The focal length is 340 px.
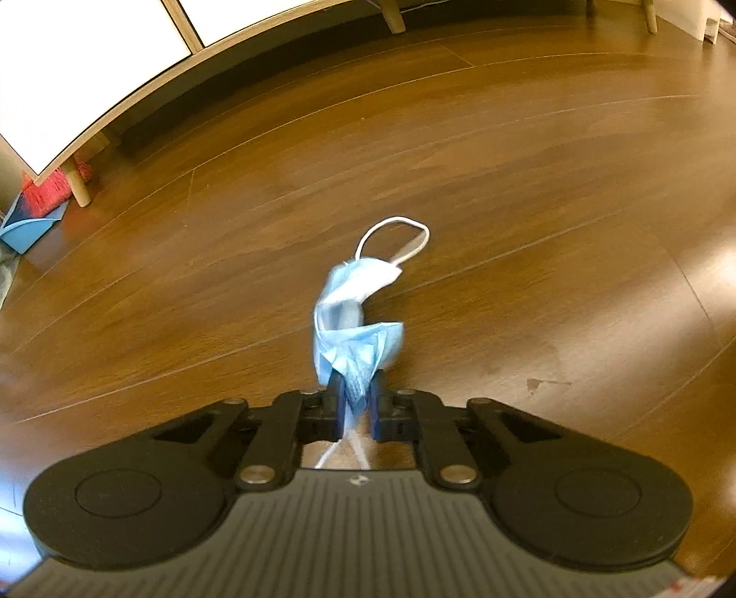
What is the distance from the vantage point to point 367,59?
0.444 meters

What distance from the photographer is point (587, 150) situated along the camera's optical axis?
0.256 metres

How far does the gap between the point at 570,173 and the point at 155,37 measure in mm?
522

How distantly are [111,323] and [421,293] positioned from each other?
32.9 cm

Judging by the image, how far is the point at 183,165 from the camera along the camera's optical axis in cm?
42.3

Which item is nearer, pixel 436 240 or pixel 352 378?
pixel 352 378

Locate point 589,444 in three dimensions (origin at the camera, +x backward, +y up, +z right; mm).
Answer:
(-60, -35, 53)

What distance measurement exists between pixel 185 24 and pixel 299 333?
434 millimetres

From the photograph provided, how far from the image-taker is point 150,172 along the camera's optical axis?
45.5 centimetres

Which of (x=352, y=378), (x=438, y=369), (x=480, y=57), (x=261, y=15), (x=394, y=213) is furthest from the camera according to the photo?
(x=480, y=57)

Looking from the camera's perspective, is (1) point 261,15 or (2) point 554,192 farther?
(1) point 261,15

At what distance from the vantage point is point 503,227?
0.239 m

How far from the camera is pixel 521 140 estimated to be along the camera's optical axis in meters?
0.280

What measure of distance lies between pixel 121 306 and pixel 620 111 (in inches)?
24.41

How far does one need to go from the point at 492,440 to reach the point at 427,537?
35 millimetres

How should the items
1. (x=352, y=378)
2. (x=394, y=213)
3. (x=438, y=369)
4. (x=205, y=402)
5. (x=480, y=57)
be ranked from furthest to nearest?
(x=480, y=57) > (x=394, y=213) > (x=205, y=402) > (x=438, y=369) > (x=352, y=378)

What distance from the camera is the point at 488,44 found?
0.402m

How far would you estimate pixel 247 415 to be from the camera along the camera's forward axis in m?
0.088

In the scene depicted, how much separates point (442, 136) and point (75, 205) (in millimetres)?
726

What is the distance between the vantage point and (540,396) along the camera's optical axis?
0.581 ft

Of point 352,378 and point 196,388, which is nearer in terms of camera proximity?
point 352,378

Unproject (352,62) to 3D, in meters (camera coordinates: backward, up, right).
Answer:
(-0.451, 0.360, -0.010)

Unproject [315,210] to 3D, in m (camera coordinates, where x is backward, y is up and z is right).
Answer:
(-0.297, 0.072, -0.038)
